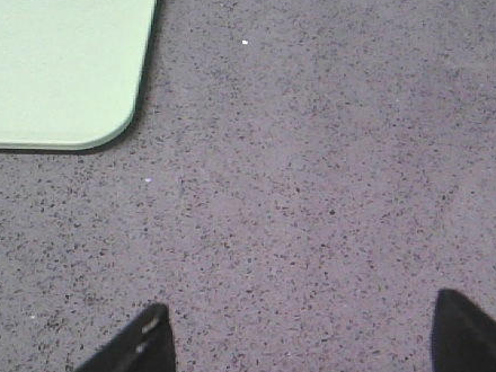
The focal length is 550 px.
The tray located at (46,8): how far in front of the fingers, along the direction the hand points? 36 cm.
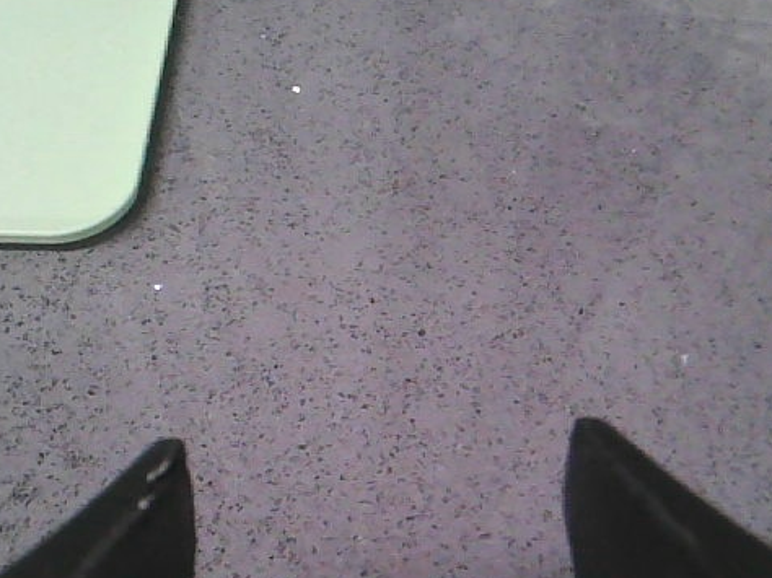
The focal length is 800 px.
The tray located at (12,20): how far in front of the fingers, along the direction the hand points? 37 cm.
